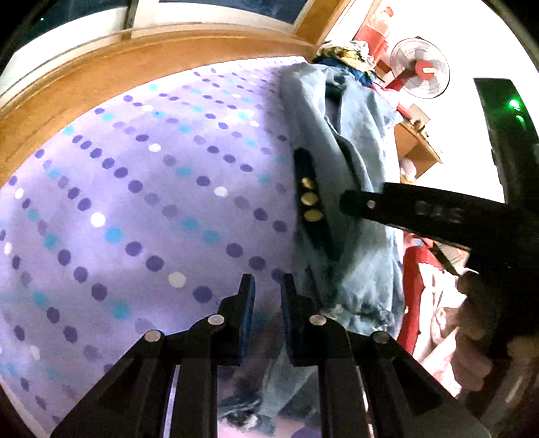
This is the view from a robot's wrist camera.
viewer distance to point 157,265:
13.4 cm
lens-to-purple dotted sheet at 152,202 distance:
15.2 cm
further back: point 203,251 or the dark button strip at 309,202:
the dark button strip at 309,202
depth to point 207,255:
15.4 cm
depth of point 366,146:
29.9 cm
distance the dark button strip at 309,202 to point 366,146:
17.8 cm
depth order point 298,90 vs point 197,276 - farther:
point 298,90
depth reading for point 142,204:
14.8 cm
